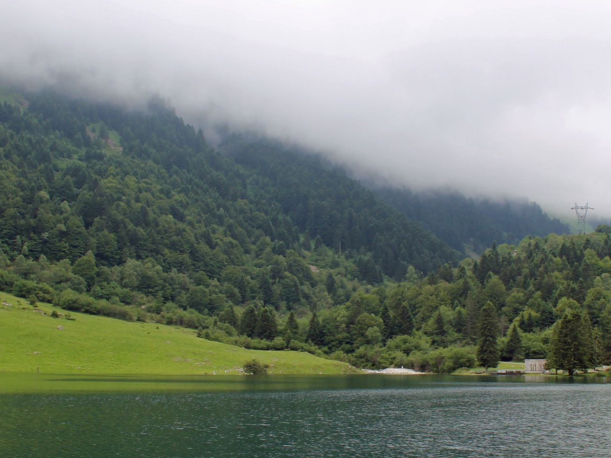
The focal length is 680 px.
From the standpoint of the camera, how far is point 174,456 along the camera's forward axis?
5401cm

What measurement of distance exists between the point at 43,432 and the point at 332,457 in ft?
89.5

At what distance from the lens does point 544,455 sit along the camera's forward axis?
54583mm

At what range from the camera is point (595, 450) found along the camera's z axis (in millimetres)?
56598

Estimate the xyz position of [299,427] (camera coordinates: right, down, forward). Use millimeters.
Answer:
(-563, 21106, 72743)

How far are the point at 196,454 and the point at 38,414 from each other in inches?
1135

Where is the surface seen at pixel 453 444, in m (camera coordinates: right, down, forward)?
(13.42, 19.50, 61.13)

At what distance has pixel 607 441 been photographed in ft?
199

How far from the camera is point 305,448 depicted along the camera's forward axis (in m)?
59.1

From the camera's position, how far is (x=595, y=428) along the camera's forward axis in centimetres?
6899

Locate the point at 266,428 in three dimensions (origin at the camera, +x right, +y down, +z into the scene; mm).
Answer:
(-3895, 20610, 70521)

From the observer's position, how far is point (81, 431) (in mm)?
65316

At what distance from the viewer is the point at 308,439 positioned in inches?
2527

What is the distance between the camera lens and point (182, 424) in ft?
235

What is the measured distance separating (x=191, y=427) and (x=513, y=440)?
31.7 metres

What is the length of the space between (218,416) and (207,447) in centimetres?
2132
